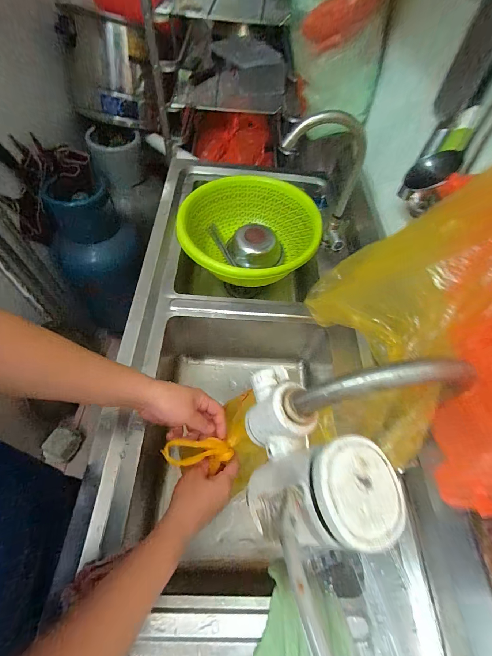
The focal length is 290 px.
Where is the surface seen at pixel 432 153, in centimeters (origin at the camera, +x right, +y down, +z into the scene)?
(28.4, -26.6, 44.5)

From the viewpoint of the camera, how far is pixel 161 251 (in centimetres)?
65.8

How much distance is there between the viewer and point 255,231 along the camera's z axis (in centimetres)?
77.0

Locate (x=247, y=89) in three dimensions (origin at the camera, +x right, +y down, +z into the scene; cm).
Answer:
(0.6, -82.4, 100.9)

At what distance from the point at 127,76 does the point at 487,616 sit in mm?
1894

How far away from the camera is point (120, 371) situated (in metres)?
0.380

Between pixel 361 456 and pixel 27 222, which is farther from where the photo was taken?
pixel 27 222

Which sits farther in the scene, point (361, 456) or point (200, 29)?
point (200, 29)

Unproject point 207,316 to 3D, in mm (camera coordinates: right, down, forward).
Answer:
(-77, -23, 577)

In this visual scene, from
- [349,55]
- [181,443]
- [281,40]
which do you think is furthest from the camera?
[281,40]

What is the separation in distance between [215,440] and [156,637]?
0.219 metres

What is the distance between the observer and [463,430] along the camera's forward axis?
24.0cm

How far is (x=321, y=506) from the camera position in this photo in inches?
6.62

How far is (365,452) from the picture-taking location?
18.8cm

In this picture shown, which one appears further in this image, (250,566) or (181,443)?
(250,566)

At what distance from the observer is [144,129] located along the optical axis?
118.9 centimetres

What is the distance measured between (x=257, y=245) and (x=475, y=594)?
882mm

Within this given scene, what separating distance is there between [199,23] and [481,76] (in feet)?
3.443

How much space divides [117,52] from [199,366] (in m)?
1.216

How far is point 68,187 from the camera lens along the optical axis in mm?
985

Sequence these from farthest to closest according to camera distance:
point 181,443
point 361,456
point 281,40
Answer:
point 281,40
point 181,443
point 361,456

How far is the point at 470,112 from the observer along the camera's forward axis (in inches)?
15.53

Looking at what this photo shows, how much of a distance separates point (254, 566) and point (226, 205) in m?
0.846
